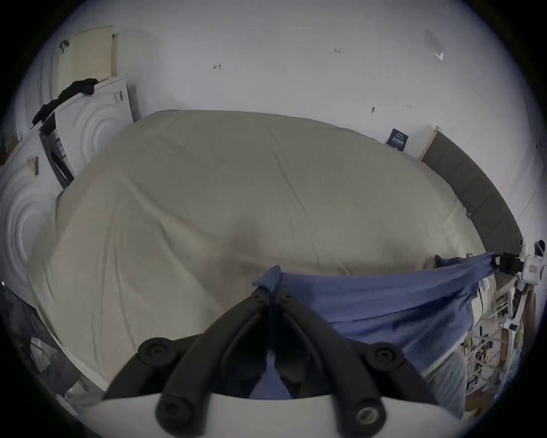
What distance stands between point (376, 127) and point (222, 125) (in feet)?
3.22

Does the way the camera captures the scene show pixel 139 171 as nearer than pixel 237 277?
No

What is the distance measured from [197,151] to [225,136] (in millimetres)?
130

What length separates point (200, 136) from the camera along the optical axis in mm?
483

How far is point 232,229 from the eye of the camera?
0.27 m

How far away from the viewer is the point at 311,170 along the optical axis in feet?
1.39

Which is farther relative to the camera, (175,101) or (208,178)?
(175,101)

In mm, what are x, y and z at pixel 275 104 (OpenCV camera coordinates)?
(10, -675, 796)

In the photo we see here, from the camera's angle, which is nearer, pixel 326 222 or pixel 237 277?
pixel 237 277

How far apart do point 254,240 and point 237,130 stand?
473 millimetres

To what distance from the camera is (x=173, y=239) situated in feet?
0.78

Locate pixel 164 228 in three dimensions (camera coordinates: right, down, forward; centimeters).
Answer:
(-19.7, 1.6, 24.8)

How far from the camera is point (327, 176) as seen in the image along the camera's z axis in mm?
418

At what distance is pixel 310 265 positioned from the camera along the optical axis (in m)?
0.25

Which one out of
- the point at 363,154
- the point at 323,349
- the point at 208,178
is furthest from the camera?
the point at 363,154

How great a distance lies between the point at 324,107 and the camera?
0.79 m

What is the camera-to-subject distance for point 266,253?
25.3 centimetres

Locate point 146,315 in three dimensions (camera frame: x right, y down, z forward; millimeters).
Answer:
(-184, 138, 156)

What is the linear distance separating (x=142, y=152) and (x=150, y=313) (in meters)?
0.51

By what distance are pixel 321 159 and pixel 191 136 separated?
461mm

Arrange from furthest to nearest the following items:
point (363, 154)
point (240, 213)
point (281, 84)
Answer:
point (281, 84) → point (363, 154) → point (240, 213)

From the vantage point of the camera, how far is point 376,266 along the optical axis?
0.27 metres

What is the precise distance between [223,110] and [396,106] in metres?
1.14
